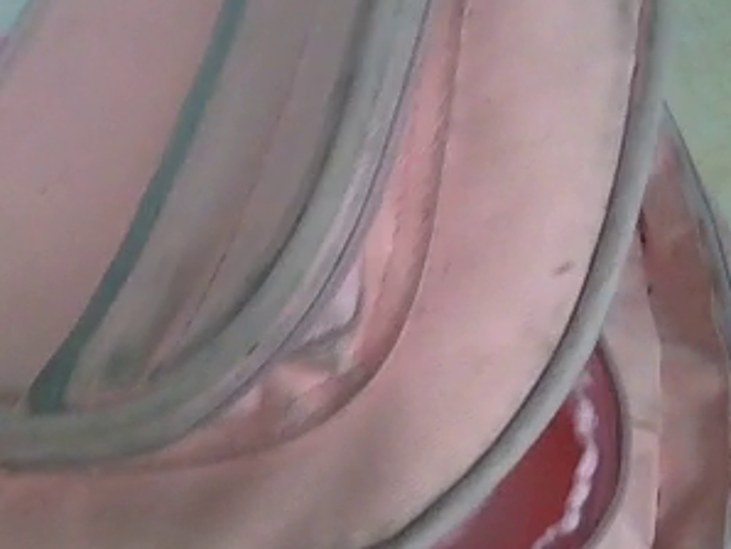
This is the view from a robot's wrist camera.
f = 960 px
What distance separates point 602,180 from the camera in inches? Approximately 5.8 inches.
Report the depth value at point 597,278. In inches, please. It's roughly 5.6 inches from the lens.
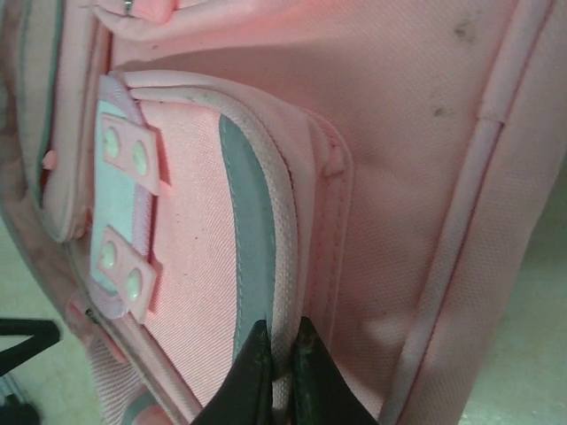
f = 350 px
What distance separates point 344,50 from the camera in inches? Approximately 6.5 inches.
Report the depth value at point 408,261. In inches, please. It's roughly 5.9 inches from the lens.
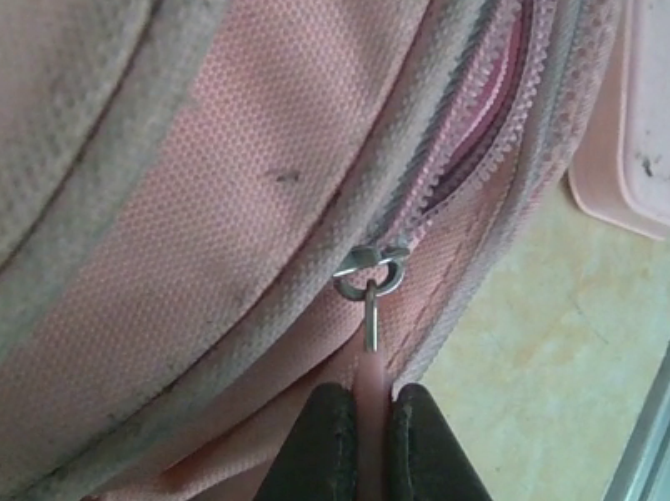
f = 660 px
What distance separates point 552,423 from the camera in inches? Approximately 10.0 inches.
Report the depth value at point 659,455. In inches, please. It's roughly 11.9 inches from the lens.
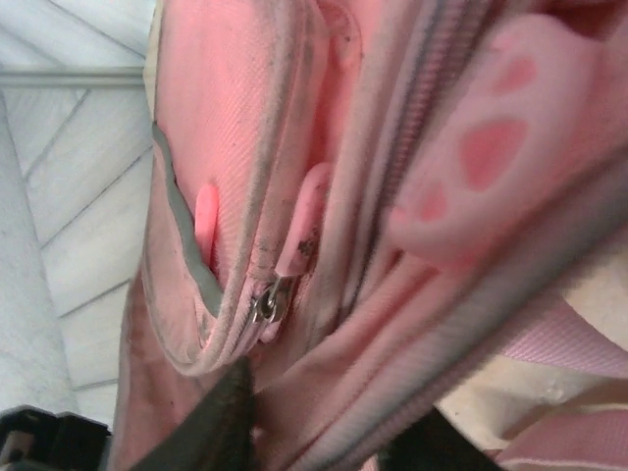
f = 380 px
What distance separates point 88,84 from the camera in inches? Approximately 28.0 inches.
Report the depth value at point 44,361. In inches, please. It's roughly 27.2 inches from the lens.
